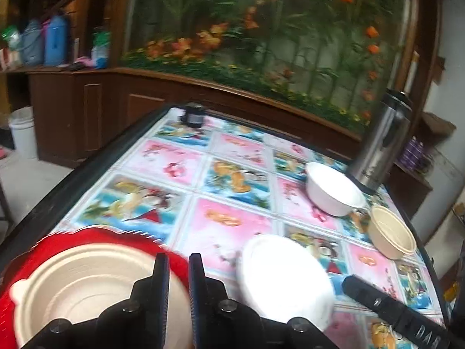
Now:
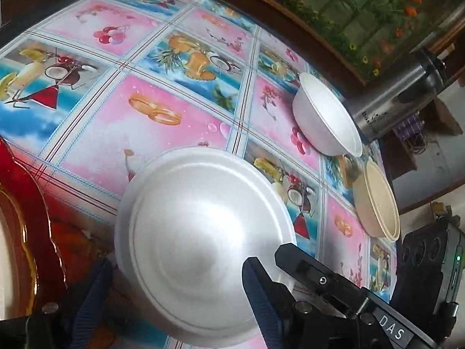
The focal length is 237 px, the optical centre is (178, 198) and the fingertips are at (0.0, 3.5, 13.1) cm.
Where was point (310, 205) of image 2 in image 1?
[337, 253]
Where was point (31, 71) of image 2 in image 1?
[133, 199]
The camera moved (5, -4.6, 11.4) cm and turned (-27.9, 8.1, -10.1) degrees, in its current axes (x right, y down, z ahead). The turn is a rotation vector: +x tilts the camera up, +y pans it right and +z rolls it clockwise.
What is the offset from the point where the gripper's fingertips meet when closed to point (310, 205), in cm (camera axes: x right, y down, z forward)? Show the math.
In image 1: (337, 253)
Lens distortion: too large to triangulate
Depth by eye: about 25.1 cm
Right of the camera: about 15.8 cm
Down from the camera: about 0.9 cm
Offset = (right, down, depth) - fingertips = (15.8, 0.9, 25.1) - (0.0, 3.5, 13.1) = (15.8, -2.6, 12.0) cm
If I closed now, would that point be between the fingertips? no
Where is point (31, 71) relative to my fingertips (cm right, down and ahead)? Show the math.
In image 1: (133, 199)
Lens distortion: too large to triangulate
Depth by eye: about 17.7 cm
Right of the camera: about -14.6 cm
Down from the camera: about -12.7 cm
Offset = (right, down, depth) - fingertips = (-14.6, -12.7, 17.7) - (0.0, 3.5, 13.1) = (-14.6, -16.2, 4.6) cm
If I closed now, would that point be between the fingertips? no
